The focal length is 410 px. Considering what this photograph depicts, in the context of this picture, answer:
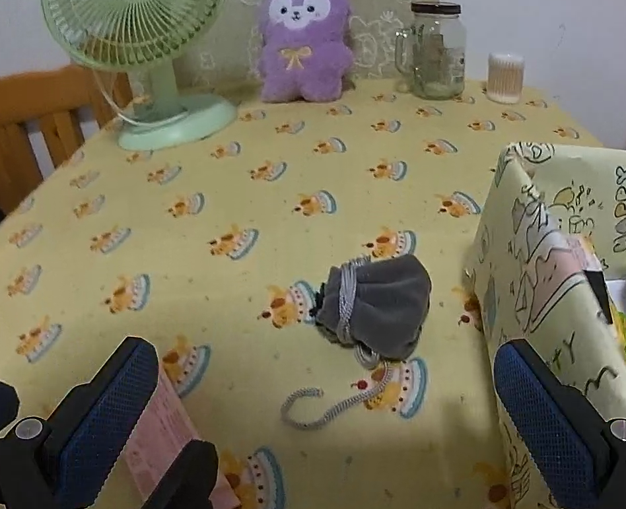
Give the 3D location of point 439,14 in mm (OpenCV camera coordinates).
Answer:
(170, -320, 459)

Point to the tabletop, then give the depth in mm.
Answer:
(230, 196), 360 mm

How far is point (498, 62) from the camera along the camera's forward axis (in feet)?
1.61

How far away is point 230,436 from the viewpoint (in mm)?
180

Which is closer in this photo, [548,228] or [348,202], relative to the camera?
[548,228]

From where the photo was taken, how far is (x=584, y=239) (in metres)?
0.17

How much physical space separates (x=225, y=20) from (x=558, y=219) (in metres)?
0.61

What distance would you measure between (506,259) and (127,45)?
0.41 metres

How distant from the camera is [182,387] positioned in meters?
0.20

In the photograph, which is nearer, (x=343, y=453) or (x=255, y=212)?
(x=343, y=453)

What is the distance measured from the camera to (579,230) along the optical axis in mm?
192

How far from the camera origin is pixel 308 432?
18.0 cm

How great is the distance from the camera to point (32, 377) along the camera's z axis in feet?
0.68

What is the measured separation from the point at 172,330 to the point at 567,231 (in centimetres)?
23.8

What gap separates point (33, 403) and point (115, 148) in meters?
0.40

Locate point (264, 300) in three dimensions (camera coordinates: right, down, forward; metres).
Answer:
(-0.030, 0.029, 0.253)

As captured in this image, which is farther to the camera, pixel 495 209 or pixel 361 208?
pixel 361 208

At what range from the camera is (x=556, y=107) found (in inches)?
19.76
